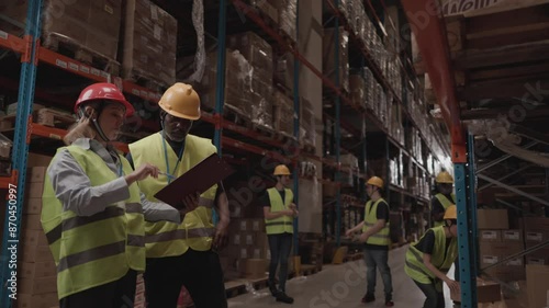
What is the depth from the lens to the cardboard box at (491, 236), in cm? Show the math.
Edges: (479, 236), (501, 236)
Real span parallel to the image plane ≈ 31.1 cm
Apparent span = 501 - 479 = 22 px
Focal length ≈ 440 px
Depth = focal length × real span / apparent span = 440 × 31.1 / 22 = 622.0 cm
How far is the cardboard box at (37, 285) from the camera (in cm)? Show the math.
Edges: (18, 286), (56, 284)
Real span parallel to the image plane ≈ 30.8 cm
Apparent span = √((56 - 18)² + (286 - 284)²) = 38 px
Depth = focal length × real span / apparent span = 440 × 30.8 / 38 = 356.6 cm
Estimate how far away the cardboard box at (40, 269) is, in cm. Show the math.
Edges: (19, 271), (56, 269)
Real span parallel to the image plane ≈ 29.7 cm
Apparent span = √((56 - 19)² + (271 - 269)²) = 37 px
Depth = focal length × real span / apparent span = 440 × 29.7 / 37 = 353.2 cm
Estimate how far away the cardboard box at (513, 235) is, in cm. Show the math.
Edges: (501, 235), (522, 235)
Real span parallel to the image plane ≈ 27.3 cm
Apparent span = 522 - 501 = 21 px
Depth = focal length × real span / apparent span = 440 × 27.3 / 21 = 572.0 cm
